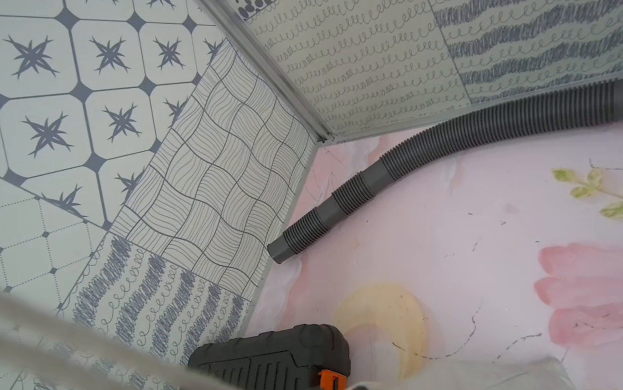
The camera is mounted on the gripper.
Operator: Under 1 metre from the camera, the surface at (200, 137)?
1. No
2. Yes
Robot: 2
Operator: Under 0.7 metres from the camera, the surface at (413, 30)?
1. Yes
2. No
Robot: 1
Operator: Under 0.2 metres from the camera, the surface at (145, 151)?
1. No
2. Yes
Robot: 1
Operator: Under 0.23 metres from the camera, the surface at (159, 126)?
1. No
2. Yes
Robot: 1
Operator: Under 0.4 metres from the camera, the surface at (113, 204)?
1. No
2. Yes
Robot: 1
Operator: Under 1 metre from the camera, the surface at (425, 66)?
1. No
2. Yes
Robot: 2
